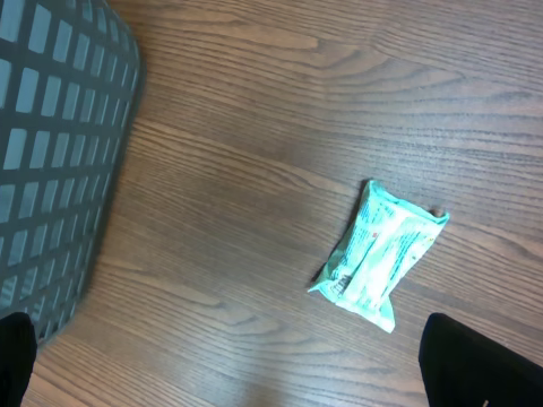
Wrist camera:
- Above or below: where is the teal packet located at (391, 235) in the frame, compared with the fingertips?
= above
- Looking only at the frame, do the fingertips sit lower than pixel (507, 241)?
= yes
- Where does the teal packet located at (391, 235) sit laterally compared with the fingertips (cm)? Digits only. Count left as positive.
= -15.9
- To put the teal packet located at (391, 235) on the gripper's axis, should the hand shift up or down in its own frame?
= down
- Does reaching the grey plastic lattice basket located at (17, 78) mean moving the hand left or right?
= left
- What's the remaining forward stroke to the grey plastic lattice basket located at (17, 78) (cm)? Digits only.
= 14.5
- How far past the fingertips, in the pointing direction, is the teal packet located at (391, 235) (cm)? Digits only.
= 22.3
